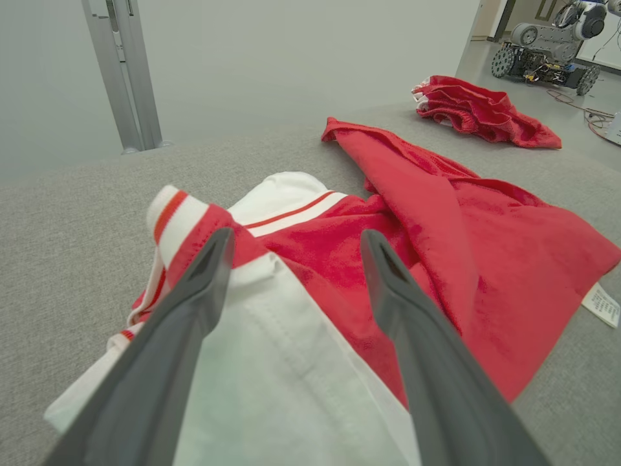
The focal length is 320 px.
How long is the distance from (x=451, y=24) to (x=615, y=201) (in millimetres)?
787

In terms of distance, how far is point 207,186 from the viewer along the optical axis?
0.285m

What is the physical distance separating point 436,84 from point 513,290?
1.175ft

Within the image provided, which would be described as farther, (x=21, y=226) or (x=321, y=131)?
(x=321, y=131)

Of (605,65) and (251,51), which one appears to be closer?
(251,51)

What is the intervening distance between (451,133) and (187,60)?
1.577 feet

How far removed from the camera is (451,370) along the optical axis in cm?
6.4

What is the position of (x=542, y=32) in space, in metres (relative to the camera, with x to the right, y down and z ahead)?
(1.567, -1.352, 2.133)

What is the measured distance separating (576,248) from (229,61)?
0.625 meters

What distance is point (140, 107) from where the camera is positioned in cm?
56.7

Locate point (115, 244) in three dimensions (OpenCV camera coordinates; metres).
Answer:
(-0.141, 0.009, 0.217)

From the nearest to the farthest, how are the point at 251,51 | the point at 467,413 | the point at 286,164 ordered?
the point at 467,413, the point at 286,164, the point at 251,51

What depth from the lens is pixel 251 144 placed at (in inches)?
14.49

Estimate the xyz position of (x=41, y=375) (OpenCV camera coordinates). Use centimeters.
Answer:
(-13.6, 7.3, 14.7)

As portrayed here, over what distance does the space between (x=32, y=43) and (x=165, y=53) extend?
0.201m

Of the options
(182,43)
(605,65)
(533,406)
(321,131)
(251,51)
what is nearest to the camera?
(533,406)

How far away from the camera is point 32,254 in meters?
0.203

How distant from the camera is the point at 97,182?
278mm

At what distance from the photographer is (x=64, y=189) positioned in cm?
26.6

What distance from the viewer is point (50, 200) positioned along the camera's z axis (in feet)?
0.821

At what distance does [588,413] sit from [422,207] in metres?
0.153

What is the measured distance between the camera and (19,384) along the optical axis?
0.142 meters
